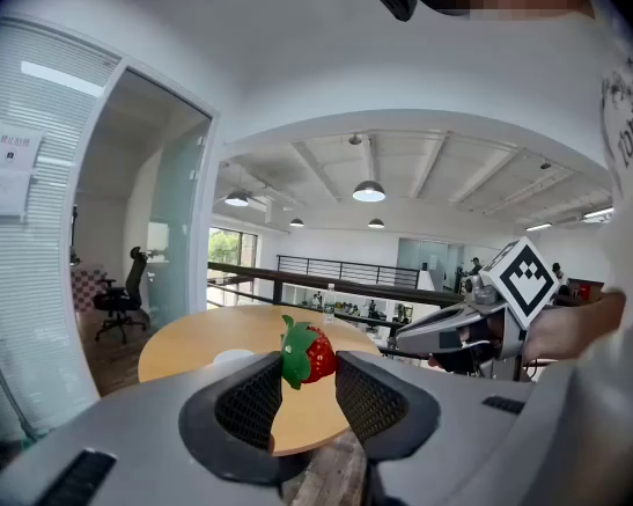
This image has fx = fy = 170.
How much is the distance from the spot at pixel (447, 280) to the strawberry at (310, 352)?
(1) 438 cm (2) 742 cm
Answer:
2
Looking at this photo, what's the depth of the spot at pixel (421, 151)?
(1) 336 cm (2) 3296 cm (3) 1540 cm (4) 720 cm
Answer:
1
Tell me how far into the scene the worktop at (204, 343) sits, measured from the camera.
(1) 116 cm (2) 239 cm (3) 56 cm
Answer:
3
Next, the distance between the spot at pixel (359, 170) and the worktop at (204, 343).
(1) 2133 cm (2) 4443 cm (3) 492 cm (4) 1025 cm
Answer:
3
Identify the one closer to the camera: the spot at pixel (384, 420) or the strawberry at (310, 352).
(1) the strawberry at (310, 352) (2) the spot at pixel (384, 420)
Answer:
2
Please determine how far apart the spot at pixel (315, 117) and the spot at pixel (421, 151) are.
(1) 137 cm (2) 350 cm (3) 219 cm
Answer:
2
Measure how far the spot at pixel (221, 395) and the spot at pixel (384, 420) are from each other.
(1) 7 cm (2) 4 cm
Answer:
1
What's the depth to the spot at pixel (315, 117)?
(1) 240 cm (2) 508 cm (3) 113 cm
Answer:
3
